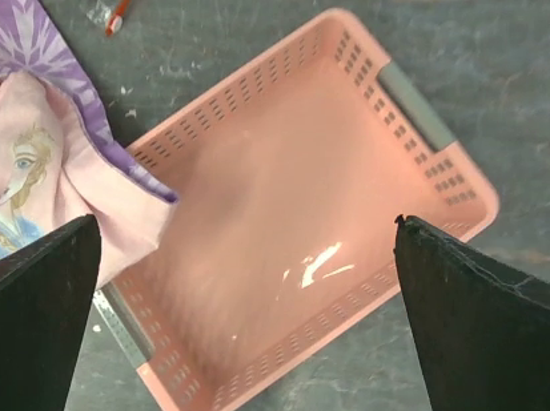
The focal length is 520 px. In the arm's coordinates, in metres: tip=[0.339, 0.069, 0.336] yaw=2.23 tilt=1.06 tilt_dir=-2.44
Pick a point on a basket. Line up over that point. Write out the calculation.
Basket: at (294, 165)
Where the gripper would land: (272, 242)
Gap right in the picture: about 0.021 m
Gap up in the picture: about 0.071 m
Picture right, in the arm's axes = (cos(yaw), sin(yaw)) = (cos(2.23), sin(2.23)) = (-0.612, 0.790)
Picture up, in the arm's axes = (-sin(yaw), cos(yaw)) = (-0.790, -0.612)
Move = gap right * picture right + gap up * picture up = 0.021 * (-0.612, 0.790) + 0.071 * (-0.790, -0.612) = (-0.069, -0.027) m
Target = tip + move = (0.339, 0.069) + (-0.069, -0.027) = (0.270, 0.042) m
Length of the move = sqrt((-0.069)^2 + (-0.027)^2) = 0.074 m
Lined up before the move (within 0.02 m)? 0.074 >= 0.02, so no
